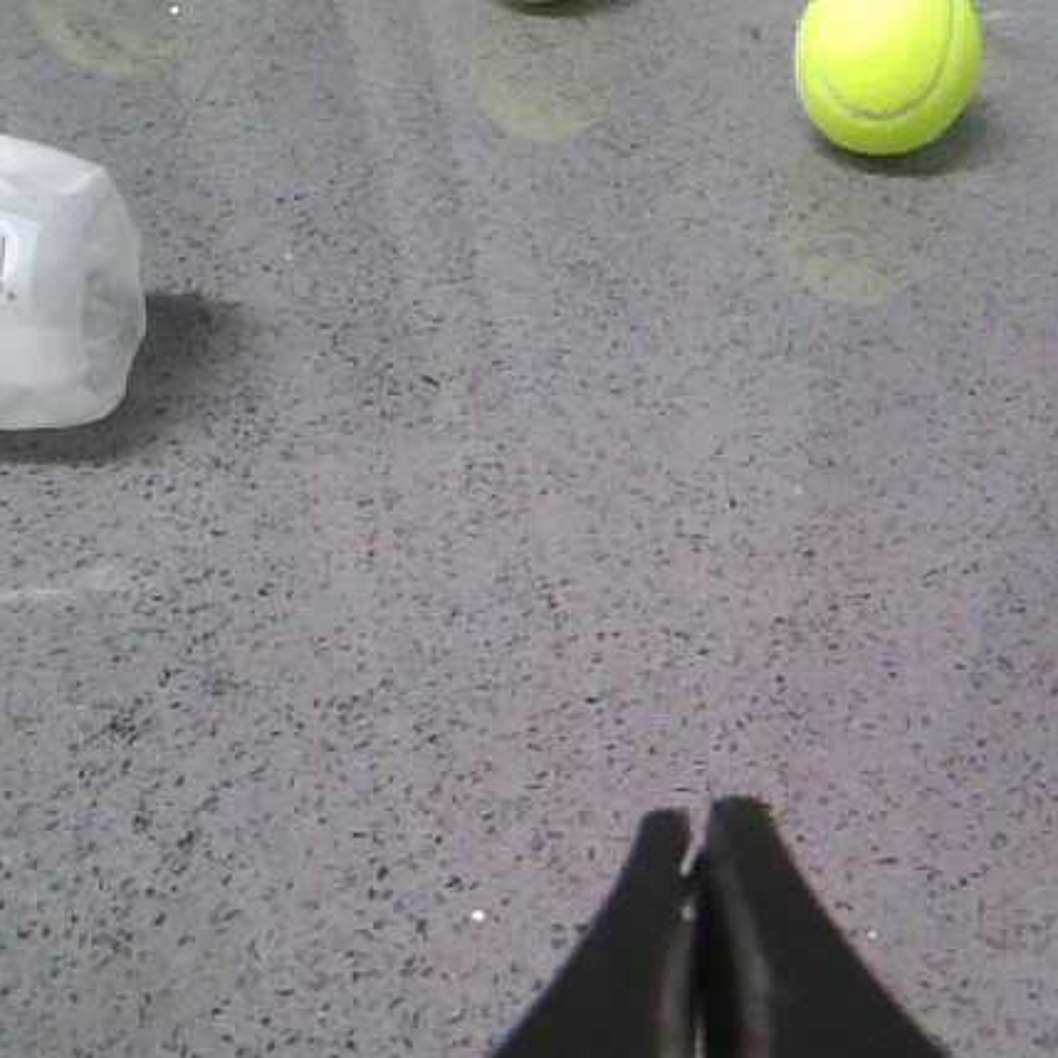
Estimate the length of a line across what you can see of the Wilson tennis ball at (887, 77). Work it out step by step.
Real span ≈ 6.4 cm
Edge pixels: (797, 77), (977, 77)
Span in the image = 977 - 797 = 180 px
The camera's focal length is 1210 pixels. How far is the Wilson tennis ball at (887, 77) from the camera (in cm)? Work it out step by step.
Depth = focal length * real span / span in the image = 1210 * 6.4 / 180 = 43.0 cm
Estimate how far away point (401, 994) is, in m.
0.238
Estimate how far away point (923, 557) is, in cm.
32.4
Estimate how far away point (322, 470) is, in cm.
33.3
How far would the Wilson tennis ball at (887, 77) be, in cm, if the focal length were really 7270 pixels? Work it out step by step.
Depth = focal length * real span / span in the image = 7270 * 6.4 / 180 = 258.5 cm
